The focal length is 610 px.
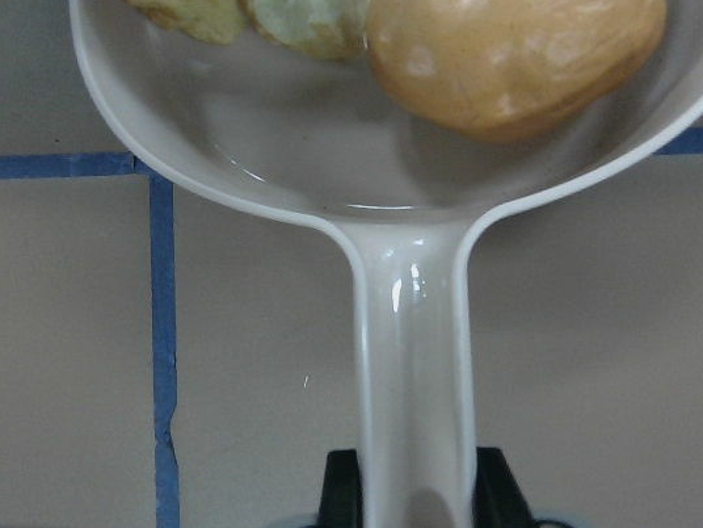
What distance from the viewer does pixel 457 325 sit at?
15.1 cm

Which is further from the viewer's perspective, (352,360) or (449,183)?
(352,360)

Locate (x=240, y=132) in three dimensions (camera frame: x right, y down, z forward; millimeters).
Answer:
(-43, -51, 238)

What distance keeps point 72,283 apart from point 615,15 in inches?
8.90

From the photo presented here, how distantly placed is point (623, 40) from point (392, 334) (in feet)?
0.345

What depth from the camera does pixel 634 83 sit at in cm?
20.4

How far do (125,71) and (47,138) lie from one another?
0.070 m

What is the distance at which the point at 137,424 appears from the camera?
10.09 inches

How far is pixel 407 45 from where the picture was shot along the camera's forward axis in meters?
0.176

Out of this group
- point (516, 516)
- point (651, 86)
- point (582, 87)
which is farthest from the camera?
point (651, 86)

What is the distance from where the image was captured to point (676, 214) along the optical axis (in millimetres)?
229

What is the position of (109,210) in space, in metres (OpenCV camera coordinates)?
(-0.102, -0.022, 0.259)

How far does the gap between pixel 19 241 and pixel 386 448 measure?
0.649ft

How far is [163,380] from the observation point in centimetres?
25.5

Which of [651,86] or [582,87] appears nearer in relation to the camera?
[582,87]

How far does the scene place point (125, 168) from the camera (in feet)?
0.851

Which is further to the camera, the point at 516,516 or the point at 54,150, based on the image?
the point at 54,150

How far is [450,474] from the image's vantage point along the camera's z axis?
5.71 inches

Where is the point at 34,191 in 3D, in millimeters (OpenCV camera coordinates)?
(-135, -31, 264)

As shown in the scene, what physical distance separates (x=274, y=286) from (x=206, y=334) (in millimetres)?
35

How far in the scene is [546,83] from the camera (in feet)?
0.570

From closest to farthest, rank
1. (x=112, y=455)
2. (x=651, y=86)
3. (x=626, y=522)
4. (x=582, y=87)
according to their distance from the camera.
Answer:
1. (x=582, y=87)
2. (x=651, y=86)
3. (x=626, y=522)
4. (x=112, y=455)

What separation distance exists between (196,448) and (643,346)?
0.182 metres
